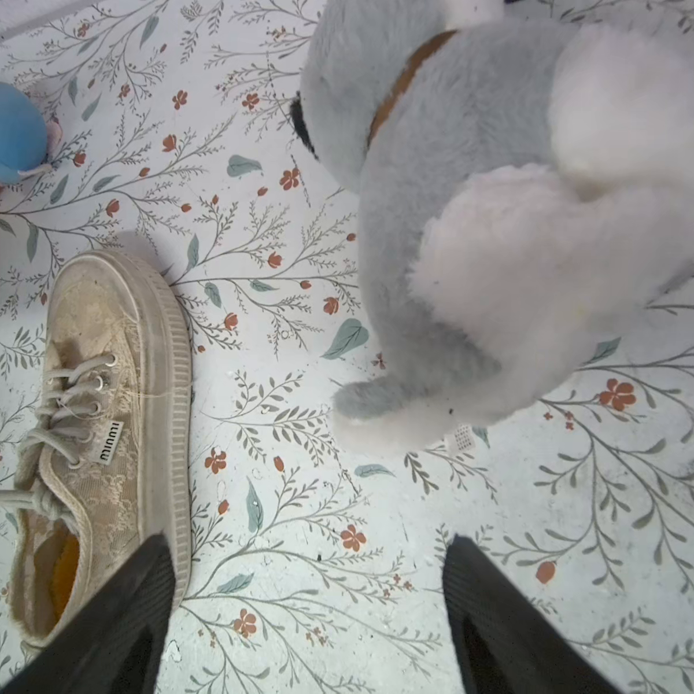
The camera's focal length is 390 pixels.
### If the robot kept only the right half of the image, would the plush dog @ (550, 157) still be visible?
yes

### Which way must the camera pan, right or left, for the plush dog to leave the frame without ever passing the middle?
left

